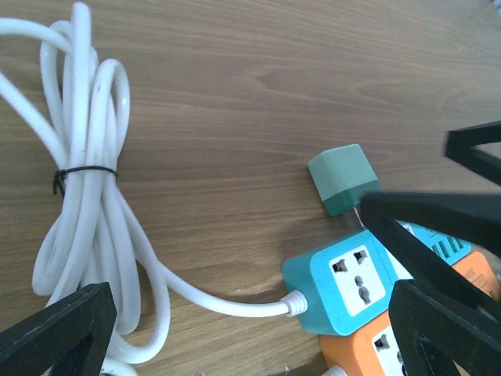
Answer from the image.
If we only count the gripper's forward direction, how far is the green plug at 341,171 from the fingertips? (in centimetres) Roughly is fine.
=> 13 centimetres.
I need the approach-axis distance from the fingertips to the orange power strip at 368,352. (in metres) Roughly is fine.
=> 0.04 metres.
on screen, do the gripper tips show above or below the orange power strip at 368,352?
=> Above.
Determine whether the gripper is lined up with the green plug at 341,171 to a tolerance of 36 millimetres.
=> No.
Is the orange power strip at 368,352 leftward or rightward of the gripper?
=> Right.
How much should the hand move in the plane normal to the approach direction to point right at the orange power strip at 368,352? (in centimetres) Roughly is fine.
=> 7 centimetres to the right, then 8 centimetres down.
